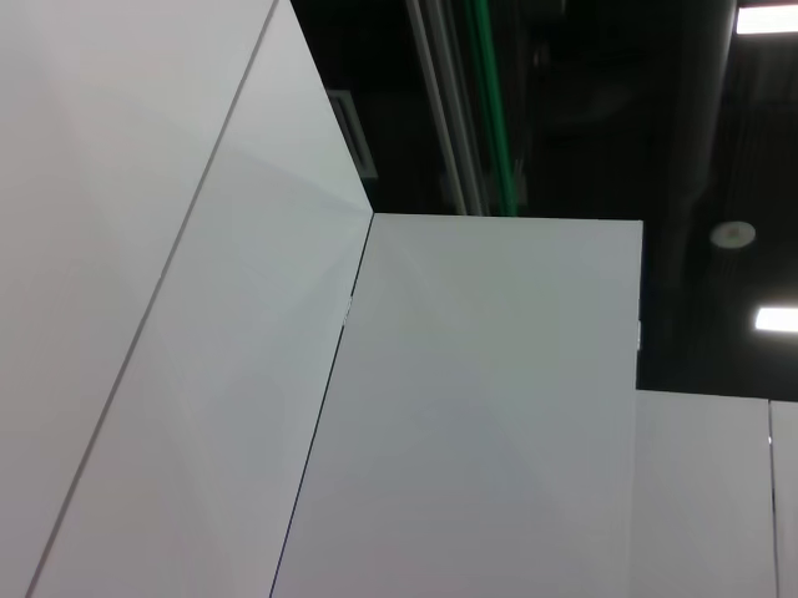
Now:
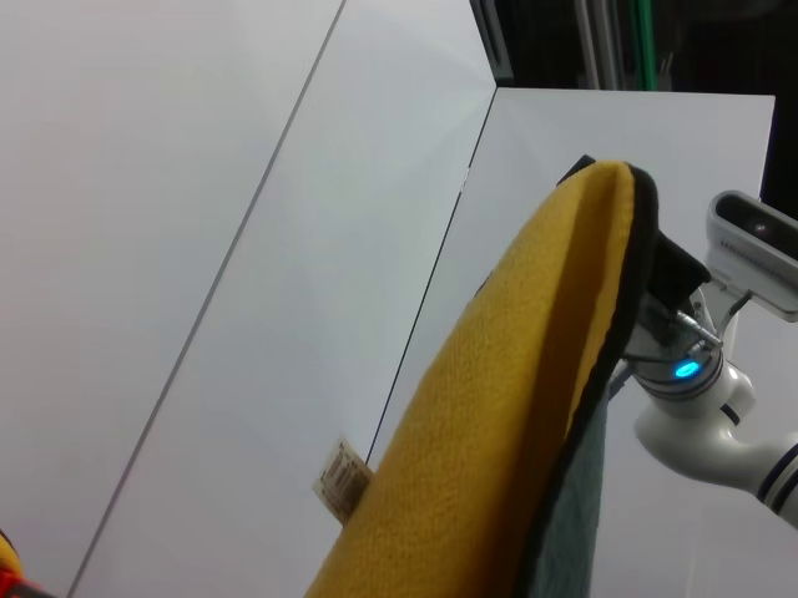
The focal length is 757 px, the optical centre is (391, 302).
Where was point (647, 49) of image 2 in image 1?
[502, 151]
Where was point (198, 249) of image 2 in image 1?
[51, 451]
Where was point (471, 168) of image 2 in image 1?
[354, 297]
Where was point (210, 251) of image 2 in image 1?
[65, 450]
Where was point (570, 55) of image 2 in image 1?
[430, 156]
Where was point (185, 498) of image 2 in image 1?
out of view
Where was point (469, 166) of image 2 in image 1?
[351, 295]
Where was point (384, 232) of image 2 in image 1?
[267, 382]
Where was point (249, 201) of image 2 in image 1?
[113, 381]
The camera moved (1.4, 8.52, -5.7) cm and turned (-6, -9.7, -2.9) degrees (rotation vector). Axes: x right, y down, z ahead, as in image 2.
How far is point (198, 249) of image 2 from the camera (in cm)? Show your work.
Match in image 1: (51, 451)
Lens distortion: small
Without the rotation = (51, 451) rotated by (6, 9.7, 2.9) degrees = (194, 351)
Disparity in y = 351 − 249 = 102 px
Pixels from centre = 351 − 302 = 49 px
Depth = (focal length × move down − pixels from centre × move ahead) ÷ disparity = (757 × 8.52 − 49 × (-5.7)) ÷ 102 = (6449.64 − (-279.3)) ÷ 102 = 6728.94 ÷ 102 = 66.0 cm
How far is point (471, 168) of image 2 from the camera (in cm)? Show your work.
Match in image 1: (354, 297)
Lens distortion: small
Without the rotation = (354, 297) rotated by (6, 9.7, 2.9) degrees = (485, 218)
Disparity in y = 218 − 168 = 50 px
Pixels from centre = 218 − 302 = -84 px
Depth = (focal length × move down − pixels from centre × move ahead) ÷ disparity = (757 × 8.52 − (-84) × (-5.7)) ÷ 50 = (6449.64 − 478.8) ÷ 50 = 5970.84 ÷ 50 = 119.4 cm
